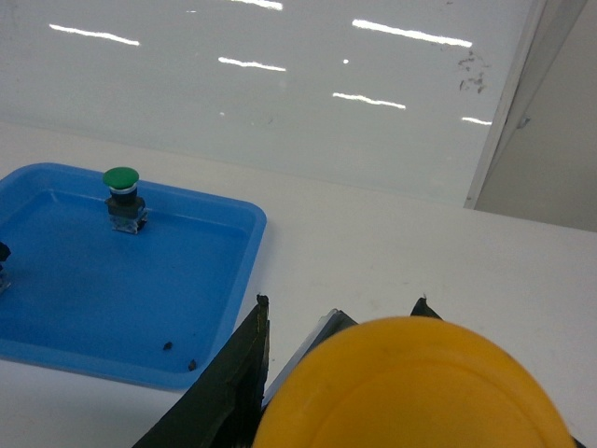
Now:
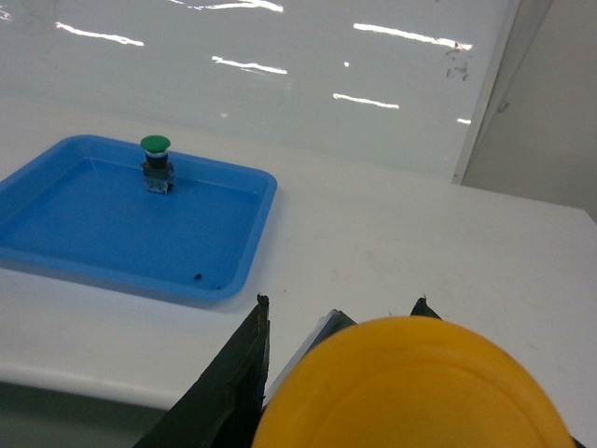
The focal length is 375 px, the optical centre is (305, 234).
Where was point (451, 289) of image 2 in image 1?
hidden
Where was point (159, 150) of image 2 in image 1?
[126, 186]
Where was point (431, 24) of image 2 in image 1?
[442, 29]
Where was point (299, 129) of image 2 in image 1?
[294, 147]
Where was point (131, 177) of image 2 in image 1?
[96, 213]
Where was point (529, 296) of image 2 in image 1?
[562, 351]
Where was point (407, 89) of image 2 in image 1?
[414, 102]
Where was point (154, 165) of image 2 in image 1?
[121, 202]
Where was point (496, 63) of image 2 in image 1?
[517, 72]
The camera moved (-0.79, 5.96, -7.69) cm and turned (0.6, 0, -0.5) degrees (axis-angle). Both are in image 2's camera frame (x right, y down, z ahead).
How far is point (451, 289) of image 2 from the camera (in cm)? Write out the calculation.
In image 1: hidden, so can't triangulate
Depth by eye ≈ 49.7 cm
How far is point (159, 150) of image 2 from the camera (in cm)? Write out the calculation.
In image 1: (126, 186)
Lens distortion: small
Without the rotation = (126, 186) rotated by (-0.6, 0, 0.5) degrees = (127, 188)
Shift in y = 188 − 150 = 38 px
Pixels from centre = 188 − 234 = -46 px
Depth = (focal length × move down − pixels from centre × move ahead) ÷ shift = (375 × 5.96 − (-46) × (-7.69)) ÷ 38 = (2235 − 353.74) ÷ 38 = 1881.26 ÷ 38 = 49.5 cm
